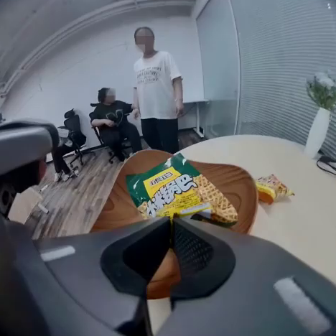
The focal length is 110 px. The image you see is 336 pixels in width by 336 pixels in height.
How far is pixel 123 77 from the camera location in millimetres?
1635

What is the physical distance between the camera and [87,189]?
143.1cm

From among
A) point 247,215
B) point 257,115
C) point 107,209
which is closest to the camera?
point 247,215

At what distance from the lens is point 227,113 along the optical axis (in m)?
1.224

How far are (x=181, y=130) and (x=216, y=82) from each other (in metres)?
1.224

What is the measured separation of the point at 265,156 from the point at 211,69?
178.8 centimetres

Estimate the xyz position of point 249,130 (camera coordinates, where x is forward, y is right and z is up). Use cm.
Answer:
(91.8, 84.1, 38.8)

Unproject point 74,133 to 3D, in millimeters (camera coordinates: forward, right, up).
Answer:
(1794, -1945, 689)

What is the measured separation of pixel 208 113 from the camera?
179.3cm

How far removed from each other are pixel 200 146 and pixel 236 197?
0.293 metres

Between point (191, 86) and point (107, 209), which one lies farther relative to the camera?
point (191, 86)

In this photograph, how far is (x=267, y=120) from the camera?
2.170ft

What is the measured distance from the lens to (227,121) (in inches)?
50.60

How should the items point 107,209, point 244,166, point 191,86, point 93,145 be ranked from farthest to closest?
point 93,145, point 191,86, point 244,166, point 107,209

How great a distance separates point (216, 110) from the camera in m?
1.489

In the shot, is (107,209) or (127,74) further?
(127,74)

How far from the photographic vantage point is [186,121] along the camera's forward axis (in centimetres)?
219.7

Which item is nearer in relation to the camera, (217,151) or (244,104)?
(217,151)

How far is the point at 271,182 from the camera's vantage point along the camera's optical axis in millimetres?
172

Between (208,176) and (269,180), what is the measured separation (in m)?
0.138

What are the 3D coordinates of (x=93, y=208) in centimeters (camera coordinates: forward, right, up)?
(113.9, -90.4, -49.6)

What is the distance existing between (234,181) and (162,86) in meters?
0.978

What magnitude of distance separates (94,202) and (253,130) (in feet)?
6.539
